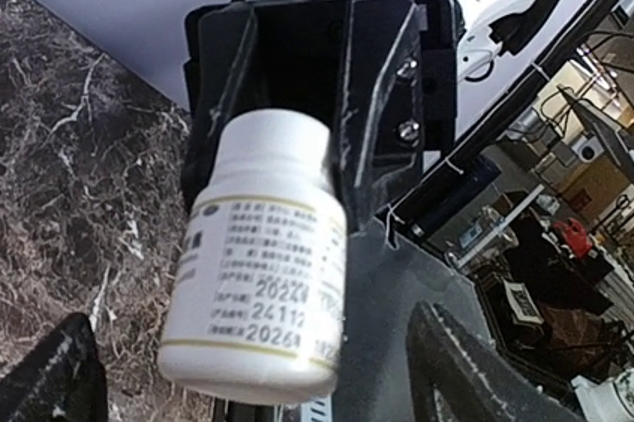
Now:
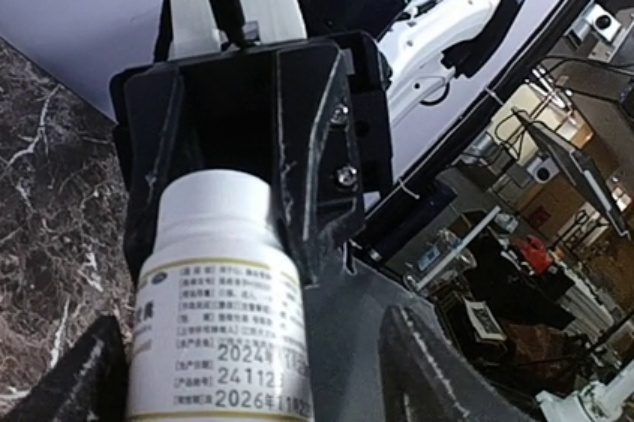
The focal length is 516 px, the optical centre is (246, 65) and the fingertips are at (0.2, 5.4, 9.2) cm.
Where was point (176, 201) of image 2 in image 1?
[236, 137]
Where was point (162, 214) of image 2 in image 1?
[221, 149]
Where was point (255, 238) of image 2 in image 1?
[308, 181]
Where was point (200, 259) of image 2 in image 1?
[251, 196]
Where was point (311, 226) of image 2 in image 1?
[364, 174]
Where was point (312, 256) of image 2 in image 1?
[362, 204]
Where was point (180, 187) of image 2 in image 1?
[242, 124]
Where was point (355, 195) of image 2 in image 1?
[415, 151]
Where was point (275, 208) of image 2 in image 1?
[331, 153]
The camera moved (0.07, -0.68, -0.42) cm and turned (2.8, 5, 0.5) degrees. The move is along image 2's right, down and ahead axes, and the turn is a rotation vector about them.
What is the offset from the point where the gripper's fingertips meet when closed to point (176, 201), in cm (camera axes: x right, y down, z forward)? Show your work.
Same point in image 1: (236, 137)
Lens distortion: too large to triangulate
Depth ≈ 10.6 cm
Right of the camera = (x - centre x) * depth / focal length = (176 - 246) * 10.6 / 516 = -1.4 cm
Down from the camera = (y - centre y) * depth / focal length = (201 - 65) * 10.6 / 516 = 2.8 cm
Offset = (right, down, depth) - fingertips = (-1.4, 2.8, 10.6) - (0.2, 5.4, 9.2) = (-1.6, -2.6, 1.4) cm
Between the fingers? no
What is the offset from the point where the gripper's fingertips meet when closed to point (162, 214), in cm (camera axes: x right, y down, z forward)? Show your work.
Same point in image 1: (221, 149)
Lens distortion: too large to triangulate
Depth ≈ 10.5 cm
Right of the camera ≈ -1.8 cm
Down from the camera ≈ 3.2 cm
Offset = (right, down, depth) - fingertips = (-1.8, 3.2, 10.5) - (0.2, 5.4, 9.2) = (-2.0, -2.2, 1.3) cm
Between the fingers? no
